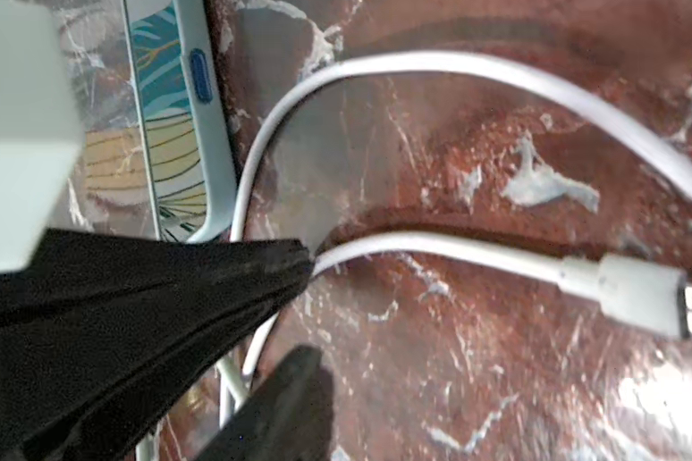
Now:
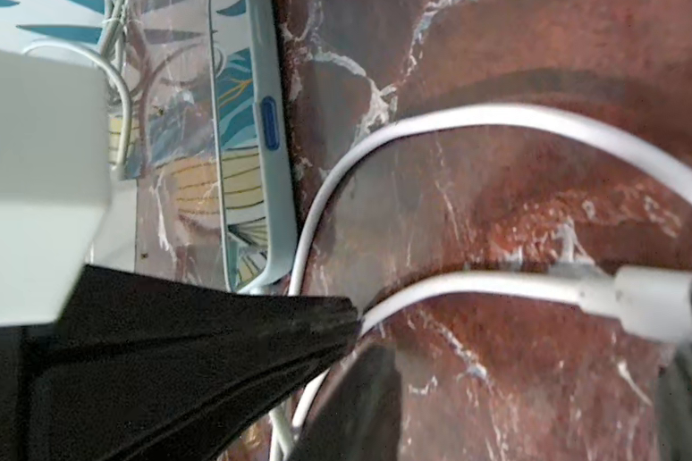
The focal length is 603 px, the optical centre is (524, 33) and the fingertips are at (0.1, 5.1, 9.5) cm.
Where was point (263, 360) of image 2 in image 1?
[219, 304]
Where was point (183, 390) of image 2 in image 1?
[139, 340]
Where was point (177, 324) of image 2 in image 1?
[126, 277]
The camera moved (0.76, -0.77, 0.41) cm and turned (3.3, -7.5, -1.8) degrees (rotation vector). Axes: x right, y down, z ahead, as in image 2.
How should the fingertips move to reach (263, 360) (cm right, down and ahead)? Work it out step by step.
In image 1: (219, 304)
Lens distortion: small, but non-square pixels can throw off triangulation
Depth by eye ≈ 15.7 cm
Right of the camera ≈ -6.8 cm
Down from the camera ≈ 7.9 cm
From the fingertips = (right, down, depth) - fingertips = (-6.8, 7.9, 15.7) - (0.1, 5.1, 9.5) = (-6.9, 2.8, 6.2) cm
Is that point where the fingertips would close? no
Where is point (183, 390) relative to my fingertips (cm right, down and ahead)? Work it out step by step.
In image 1: (139, 340)
Lens distortion: small, but non-square pixels can throw off triangulation
Depth by eye ≈ 14.1 cm
Right of the camera ≈ -8.0 cm
Down from the camera ≈ 7.8 cm
From the fingertips = (right, down, depth) - fingertips = (-8.0, 7.8, 14.1) - (0.1, 5.1, 9.5) = (-8.1, 2.7, 4.6) cm
Is that point where the fingertips would close? no
